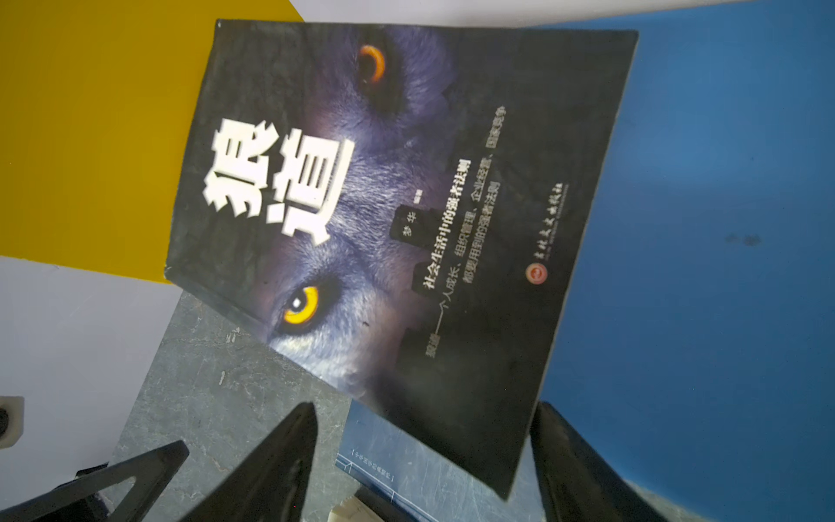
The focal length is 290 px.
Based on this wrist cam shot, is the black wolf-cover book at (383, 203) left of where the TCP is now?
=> Yes.
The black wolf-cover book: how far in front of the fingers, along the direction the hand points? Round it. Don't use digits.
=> Two inches.
